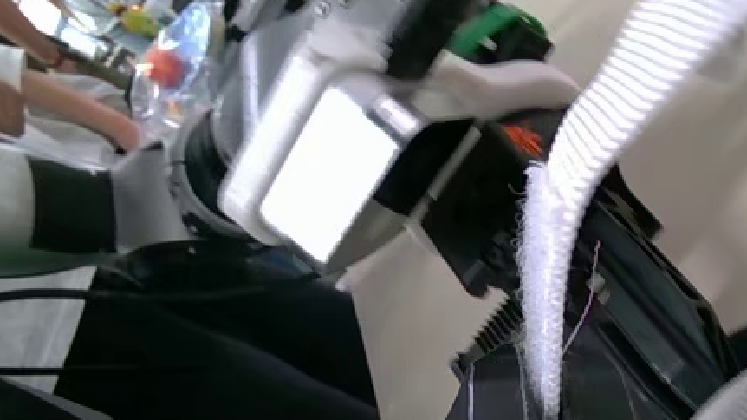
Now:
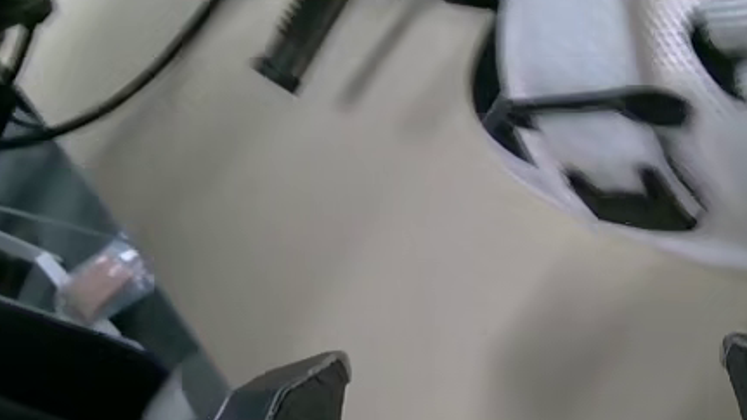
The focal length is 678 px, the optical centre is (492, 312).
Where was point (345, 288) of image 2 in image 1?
out of view
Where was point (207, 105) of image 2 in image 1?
[445, 286]
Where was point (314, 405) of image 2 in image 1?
on the gripper
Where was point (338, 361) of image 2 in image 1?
on the gripper
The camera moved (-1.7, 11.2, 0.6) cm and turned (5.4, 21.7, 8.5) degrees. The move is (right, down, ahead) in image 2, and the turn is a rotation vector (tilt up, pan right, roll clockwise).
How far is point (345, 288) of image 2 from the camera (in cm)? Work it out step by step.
In image 1: out of view, so can't triangulate
Depth: about 19.4 cm
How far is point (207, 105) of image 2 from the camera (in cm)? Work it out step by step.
In image 1: (445, 286)
Lens distortion: small
Without the rotation = (445, 286) rotated by (-5.4, -21.7, -8.5) degrees = (168, 380)
Shift in y = 380 - 105 = 275 px
Pixels from centre = 380 - 312 = 68 px
Depth = (focal length * move down - pixels from centre * move ahead) / shift = (678 * 11.2 - 68 * 0.6) / 275 = (7593.6 - 40.8) / 275 = 7552.8 / 275 = 27.5 cm
